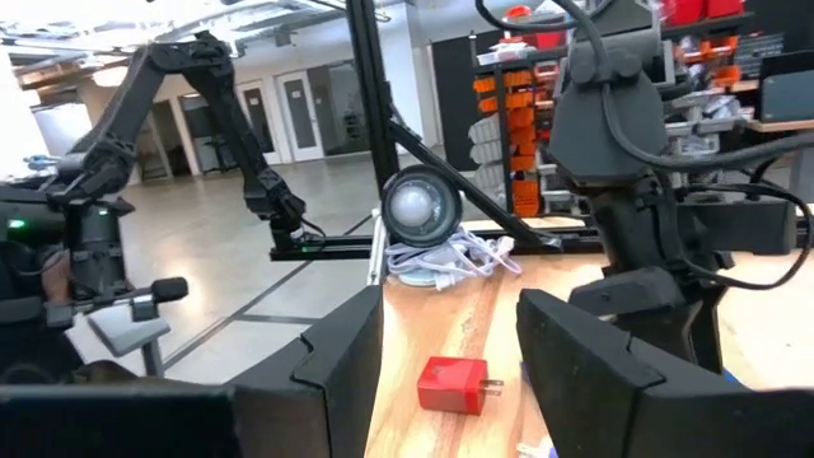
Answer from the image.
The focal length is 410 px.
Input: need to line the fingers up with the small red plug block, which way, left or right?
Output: right
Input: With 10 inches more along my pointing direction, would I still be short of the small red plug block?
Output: No.
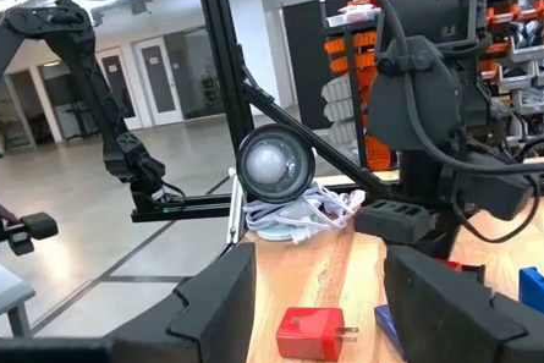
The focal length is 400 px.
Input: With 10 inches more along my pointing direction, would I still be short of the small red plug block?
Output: No.
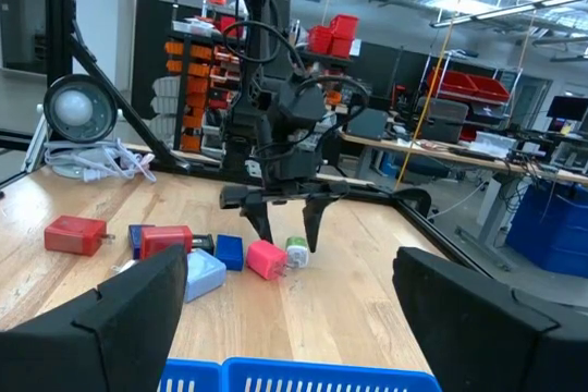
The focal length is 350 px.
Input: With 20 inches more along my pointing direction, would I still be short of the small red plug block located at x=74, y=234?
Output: No.
